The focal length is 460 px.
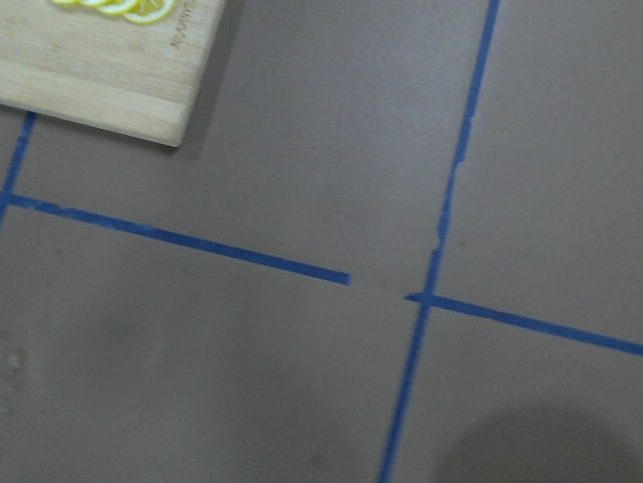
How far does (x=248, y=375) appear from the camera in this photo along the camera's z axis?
16.17 inches

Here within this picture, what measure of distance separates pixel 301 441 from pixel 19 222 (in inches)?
12.58

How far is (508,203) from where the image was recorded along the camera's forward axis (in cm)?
43.6

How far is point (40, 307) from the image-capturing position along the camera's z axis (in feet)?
1.349

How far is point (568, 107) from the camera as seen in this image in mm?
449

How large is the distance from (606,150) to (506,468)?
1.015 ft

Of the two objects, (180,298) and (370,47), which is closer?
(180,298)

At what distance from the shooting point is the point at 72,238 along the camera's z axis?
1.375 ft

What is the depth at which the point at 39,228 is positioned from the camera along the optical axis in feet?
1.375

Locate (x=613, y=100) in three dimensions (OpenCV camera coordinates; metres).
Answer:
(0.284, -0.136, 0.452)

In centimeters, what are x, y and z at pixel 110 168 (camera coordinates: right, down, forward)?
(-19.6, -6.6, 42.8)

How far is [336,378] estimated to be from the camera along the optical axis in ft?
1.354

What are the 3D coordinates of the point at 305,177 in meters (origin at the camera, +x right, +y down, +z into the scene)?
(-0.016, -0.058, 0.433)

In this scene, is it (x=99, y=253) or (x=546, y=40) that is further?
(x=546, y=40)

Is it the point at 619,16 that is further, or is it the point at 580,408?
the point at 619,16

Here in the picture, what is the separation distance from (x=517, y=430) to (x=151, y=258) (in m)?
0.362

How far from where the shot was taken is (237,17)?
44.9 cm

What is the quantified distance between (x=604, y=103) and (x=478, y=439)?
13.39 inches

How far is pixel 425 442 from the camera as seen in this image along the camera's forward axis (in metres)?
0.408

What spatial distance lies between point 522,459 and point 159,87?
1.522ft

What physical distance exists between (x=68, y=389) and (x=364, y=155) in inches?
13.23
